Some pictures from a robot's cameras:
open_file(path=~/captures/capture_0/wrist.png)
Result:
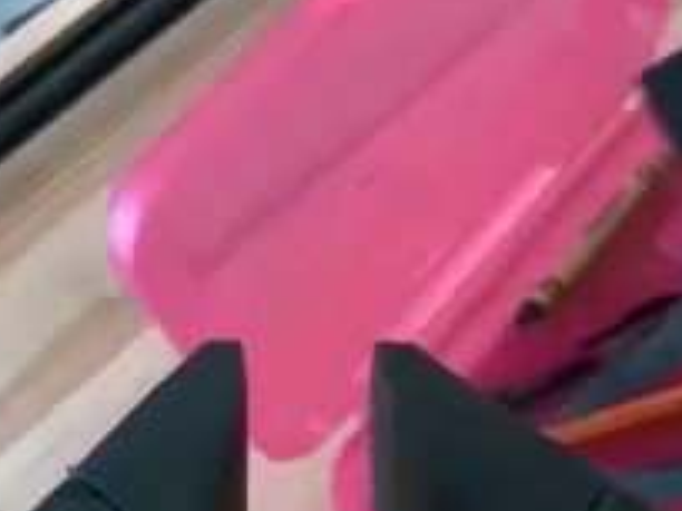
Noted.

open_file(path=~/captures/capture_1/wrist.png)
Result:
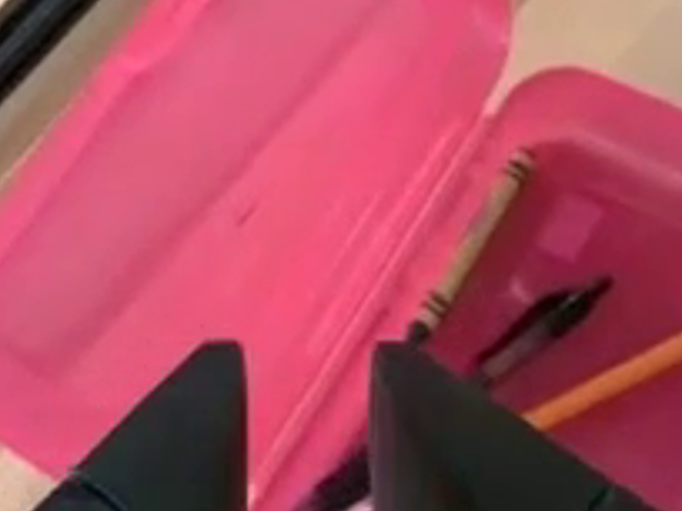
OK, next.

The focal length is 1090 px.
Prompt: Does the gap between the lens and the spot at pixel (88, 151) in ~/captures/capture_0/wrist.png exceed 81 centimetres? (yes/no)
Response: No

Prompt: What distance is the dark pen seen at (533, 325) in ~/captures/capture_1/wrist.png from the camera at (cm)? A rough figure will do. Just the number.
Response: 41

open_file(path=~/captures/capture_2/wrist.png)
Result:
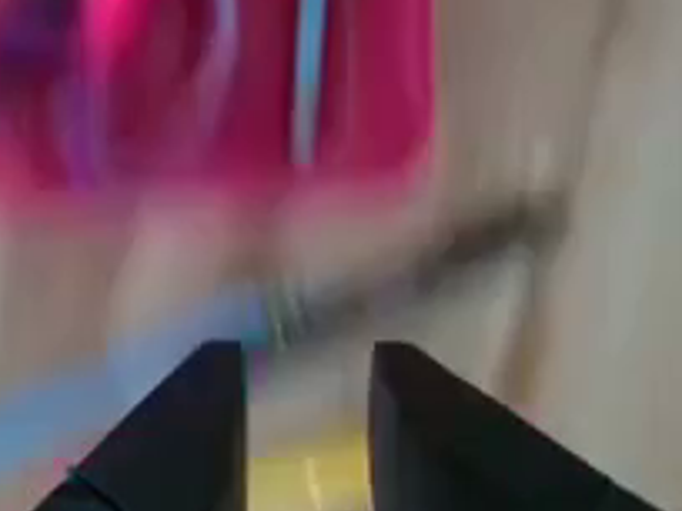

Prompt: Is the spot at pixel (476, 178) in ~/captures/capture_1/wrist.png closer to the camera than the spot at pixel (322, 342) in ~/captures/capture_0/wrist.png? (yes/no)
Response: No

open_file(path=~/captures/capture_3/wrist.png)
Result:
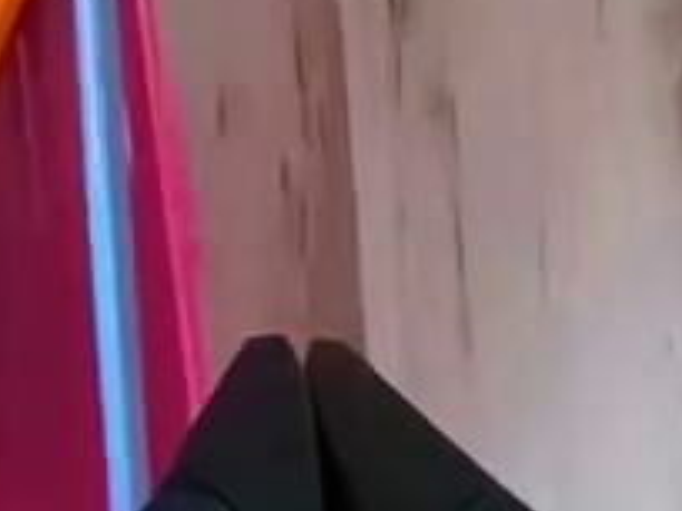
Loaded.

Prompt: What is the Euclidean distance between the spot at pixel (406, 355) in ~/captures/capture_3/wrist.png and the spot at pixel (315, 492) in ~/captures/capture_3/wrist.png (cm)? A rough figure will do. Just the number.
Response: 12

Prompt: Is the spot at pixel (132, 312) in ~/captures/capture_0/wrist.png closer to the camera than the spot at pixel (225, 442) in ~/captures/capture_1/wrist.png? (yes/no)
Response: No

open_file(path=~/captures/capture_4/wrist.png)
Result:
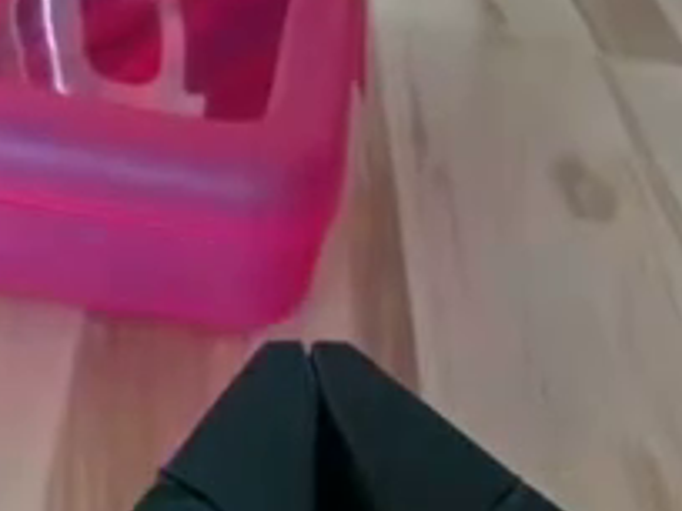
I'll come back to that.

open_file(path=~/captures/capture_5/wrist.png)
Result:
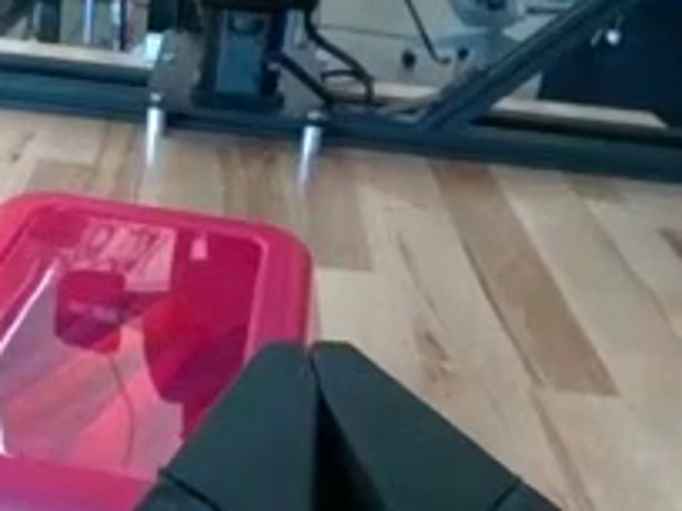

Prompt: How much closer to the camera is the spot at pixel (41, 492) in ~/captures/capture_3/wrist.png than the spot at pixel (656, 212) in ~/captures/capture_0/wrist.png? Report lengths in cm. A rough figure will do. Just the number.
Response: 27

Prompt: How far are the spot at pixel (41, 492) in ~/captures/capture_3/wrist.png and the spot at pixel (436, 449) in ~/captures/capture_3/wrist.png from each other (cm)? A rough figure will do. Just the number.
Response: 11

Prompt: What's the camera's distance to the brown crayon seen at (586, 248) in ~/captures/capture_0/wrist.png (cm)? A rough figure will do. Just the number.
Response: 43

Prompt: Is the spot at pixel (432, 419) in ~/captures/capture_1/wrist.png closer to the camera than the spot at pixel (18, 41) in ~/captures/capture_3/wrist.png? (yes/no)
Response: Yes

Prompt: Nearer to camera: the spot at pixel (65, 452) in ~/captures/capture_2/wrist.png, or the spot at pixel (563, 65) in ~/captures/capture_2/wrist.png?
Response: spot at pixel (65, 452) in ~/captures/capture_2/wrist.png

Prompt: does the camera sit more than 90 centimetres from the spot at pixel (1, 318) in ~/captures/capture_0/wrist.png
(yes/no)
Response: No

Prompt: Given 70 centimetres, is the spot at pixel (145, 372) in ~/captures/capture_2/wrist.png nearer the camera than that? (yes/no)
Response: Yes

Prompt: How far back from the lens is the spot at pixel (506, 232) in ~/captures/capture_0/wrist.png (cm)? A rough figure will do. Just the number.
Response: 41

